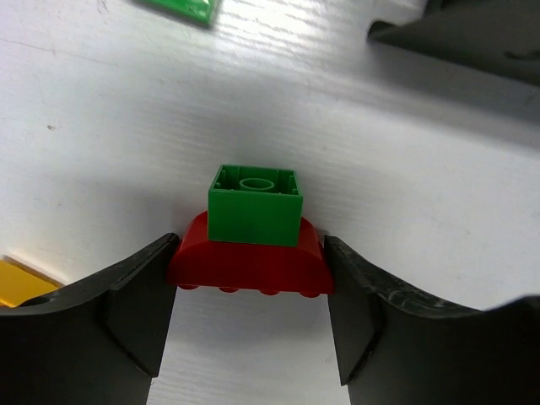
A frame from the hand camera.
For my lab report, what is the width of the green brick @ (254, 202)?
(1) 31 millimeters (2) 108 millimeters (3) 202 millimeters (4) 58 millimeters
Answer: (1) 31 millimeters
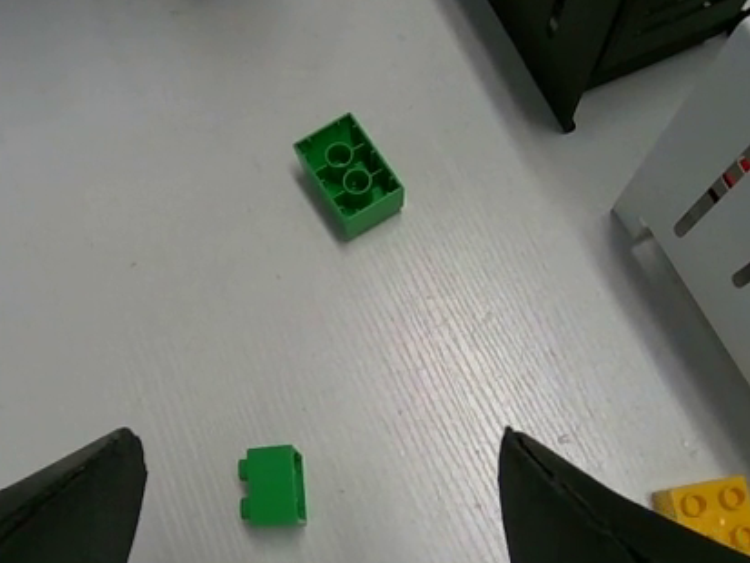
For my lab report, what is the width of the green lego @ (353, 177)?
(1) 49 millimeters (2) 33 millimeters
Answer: (2) 33 millimeters
